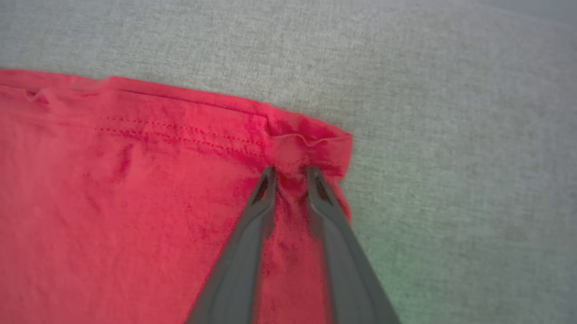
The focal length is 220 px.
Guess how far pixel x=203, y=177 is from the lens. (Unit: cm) Maybe 10 centimeters.
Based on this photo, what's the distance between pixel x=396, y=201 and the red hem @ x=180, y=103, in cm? Around 11 centimeters.
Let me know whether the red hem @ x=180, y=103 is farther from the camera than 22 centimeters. No
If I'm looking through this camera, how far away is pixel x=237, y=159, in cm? Maybe 10 centimeters.
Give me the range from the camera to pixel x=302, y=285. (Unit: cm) Maybe 9 centimeters.
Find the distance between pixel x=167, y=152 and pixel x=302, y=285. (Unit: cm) Best guess: 8 centimeters.
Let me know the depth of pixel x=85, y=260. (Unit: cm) About 10 centimeters from the camera.
